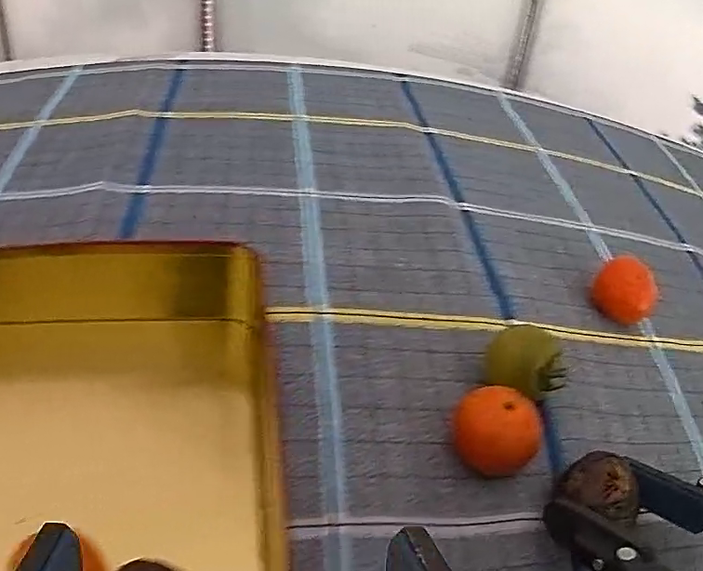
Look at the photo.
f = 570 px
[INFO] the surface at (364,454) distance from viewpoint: 0.22 meters.
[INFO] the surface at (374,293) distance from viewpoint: 0.30 meters.
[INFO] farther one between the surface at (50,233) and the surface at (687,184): The surface at (687,184).
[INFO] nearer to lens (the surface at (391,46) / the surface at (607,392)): The surface at (607,392).
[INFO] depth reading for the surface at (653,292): 0.31 meters.
